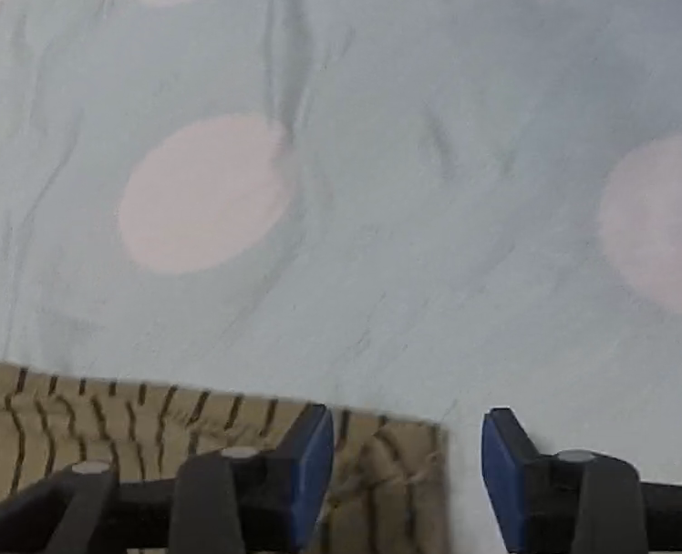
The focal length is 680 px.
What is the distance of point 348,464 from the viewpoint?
17.6 centimetres

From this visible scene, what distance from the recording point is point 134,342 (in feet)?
0.698

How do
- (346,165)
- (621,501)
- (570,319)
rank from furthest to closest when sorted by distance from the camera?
(346,165) > (570,319) > (621,501)

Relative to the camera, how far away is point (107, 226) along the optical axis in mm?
236

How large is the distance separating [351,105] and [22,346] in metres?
0.143

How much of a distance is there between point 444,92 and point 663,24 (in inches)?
3.39

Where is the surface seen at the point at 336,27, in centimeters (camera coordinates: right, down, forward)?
(-0.3, -9.5, 25.2)

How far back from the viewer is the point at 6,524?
7.7 cm

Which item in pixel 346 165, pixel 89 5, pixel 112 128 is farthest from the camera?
pixel 89 5

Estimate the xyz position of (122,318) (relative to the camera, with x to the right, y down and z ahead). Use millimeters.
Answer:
(-72, 14, 218)

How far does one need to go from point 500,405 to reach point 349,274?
5.9 centimetres

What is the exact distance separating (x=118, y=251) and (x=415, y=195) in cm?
10.3

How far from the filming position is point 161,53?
0.890 ft

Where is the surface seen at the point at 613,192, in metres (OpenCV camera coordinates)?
(0.081, -0.025, 0.195)

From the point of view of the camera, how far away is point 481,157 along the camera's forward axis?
0.692 feet

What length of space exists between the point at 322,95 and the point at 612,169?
103 mm

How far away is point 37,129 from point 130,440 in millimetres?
150

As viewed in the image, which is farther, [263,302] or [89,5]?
[89,5]

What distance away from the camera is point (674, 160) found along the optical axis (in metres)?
0.194

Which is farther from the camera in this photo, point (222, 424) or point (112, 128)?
point (112, 128)

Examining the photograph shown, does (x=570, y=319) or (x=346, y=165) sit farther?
(x=346, y=165)

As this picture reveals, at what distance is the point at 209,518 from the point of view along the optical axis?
7.9 cm

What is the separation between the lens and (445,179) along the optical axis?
0.691 ft
